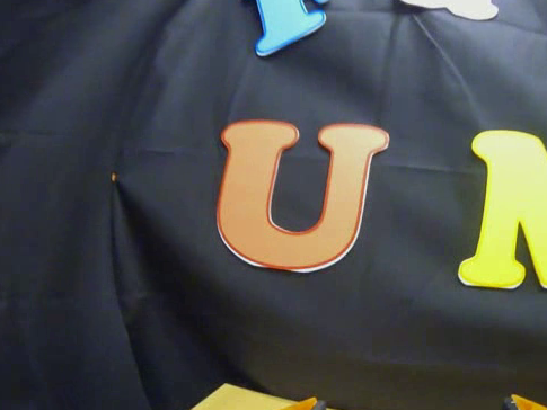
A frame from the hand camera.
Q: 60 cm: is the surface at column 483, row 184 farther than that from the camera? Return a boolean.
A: false
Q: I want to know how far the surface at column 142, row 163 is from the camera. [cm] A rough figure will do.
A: 76
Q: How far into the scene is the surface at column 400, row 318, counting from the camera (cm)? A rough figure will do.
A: 52
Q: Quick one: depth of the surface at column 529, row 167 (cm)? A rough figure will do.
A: 46
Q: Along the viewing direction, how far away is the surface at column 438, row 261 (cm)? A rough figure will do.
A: 51
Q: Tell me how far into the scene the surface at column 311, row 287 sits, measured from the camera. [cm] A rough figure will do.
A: 59
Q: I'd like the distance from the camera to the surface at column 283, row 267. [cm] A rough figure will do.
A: 61
